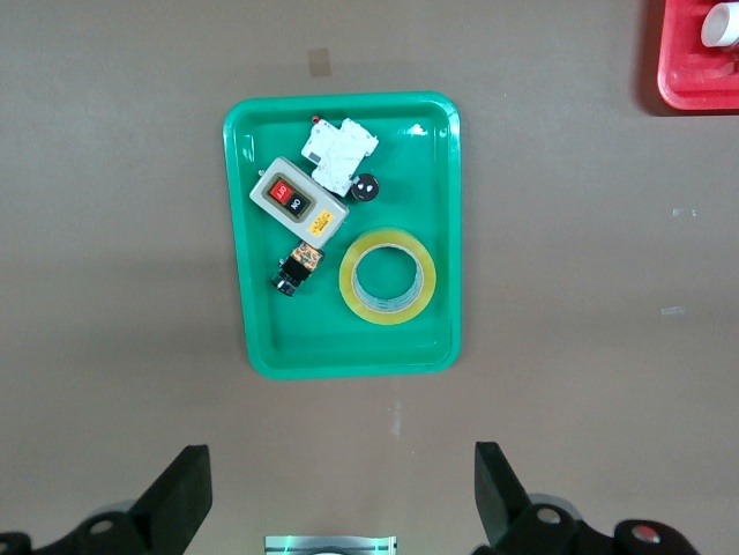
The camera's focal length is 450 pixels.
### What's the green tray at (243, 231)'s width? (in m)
Approx. 0.265 m

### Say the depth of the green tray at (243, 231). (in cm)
Approx. 51.7 cm

